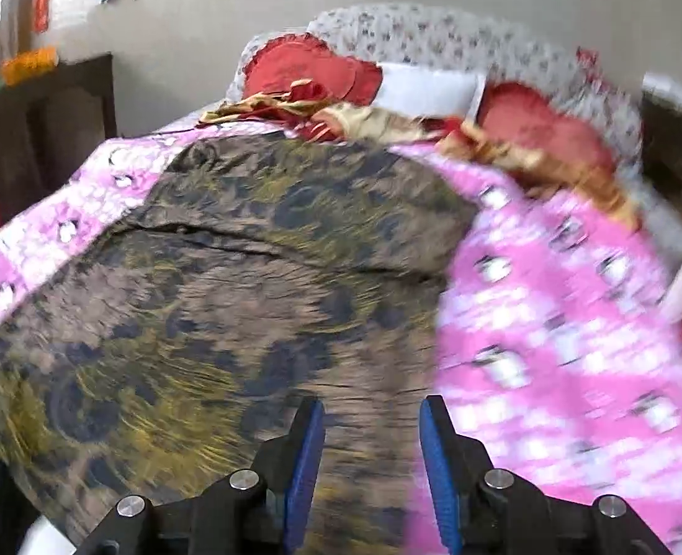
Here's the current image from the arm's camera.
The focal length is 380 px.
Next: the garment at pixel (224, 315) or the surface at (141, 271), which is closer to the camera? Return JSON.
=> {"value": "garment at pixel (224, 315)"}
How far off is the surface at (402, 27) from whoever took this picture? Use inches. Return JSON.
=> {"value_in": 37.3}
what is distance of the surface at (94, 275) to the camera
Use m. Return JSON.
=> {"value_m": 0.369}
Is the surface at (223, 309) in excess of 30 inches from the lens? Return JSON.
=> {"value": false}
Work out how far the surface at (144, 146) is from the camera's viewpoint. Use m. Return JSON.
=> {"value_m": 0.608}
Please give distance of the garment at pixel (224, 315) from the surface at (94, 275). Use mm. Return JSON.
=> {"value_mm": 189}
